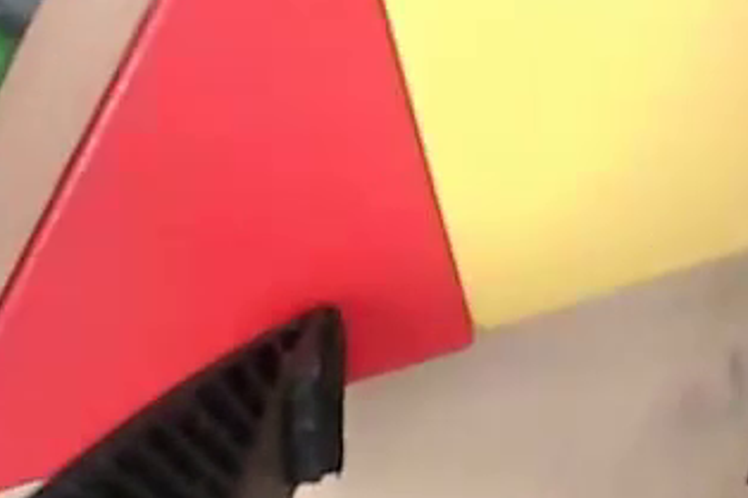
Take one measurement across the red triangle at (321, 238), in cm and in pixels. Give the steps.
Real span ≈ 5.0 cm
Edge pixels: (97, 123), (466, 313)
Span in pixels = sqrt((466 - 97)^2 + (313 - 123)^2) = 415 px
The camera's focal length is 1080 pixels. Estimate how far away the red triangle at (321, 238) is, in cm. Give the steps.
Depth = focal length * real span / span in pixels = 1080 * 5.0 / 415 = 13.0 cm
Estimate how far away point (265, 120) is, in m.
0.127
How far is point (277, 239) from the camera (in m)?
0.131
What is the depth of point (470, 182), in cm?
13.0
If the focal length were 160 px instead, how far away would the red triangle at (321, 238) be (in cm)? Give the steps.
Depth = focal length * real span / span in pixels = 160 * 5.0 / 415 = 1.9 cm
